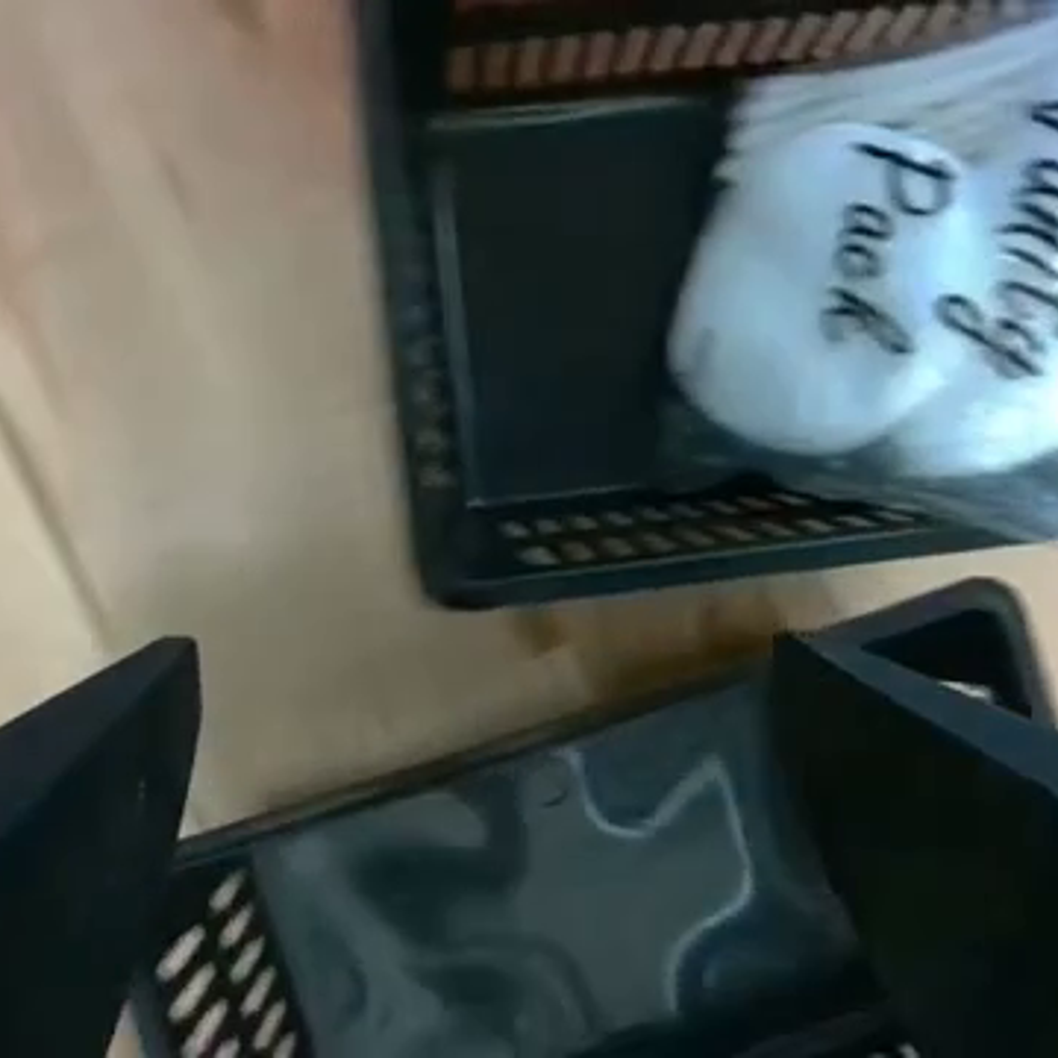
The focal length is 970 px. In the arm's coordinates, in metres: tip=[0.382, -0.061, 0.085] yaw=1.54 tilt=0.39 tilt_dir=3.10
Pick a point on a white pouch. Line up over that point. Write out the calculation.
White pouch: at (994, 251)
Spot straight below the gripper: (465, 627)
Gap right in the image: about 0.079 m
Gap up in the image: about 0.062 m
Image right, in the arm's axes = (cos(yaw), sin(yaw)) = (cos(1.54), sin(1.54)) = (0.031, 1.000)
Image up, in the arm's axes = (-sin(yaw), cos(yaw)) = (-1.000, 0.031)
Move = gap right * image right + gap up * image up = 0.079 * (0.031, 1.000) + 0.062 * (-1.000, 0.031) = (-0.060, 0.081) m
Goal = tip + move = (0.382, -0.061) + (-0.060, 0.081) = (0.322, 0.020) m
Distance to move = sqrt((-0.060)^2 + 0.081^2) = 0.101 m
Lined up before moving (within 0.02 m)? 0.101 >= 0.02, so no
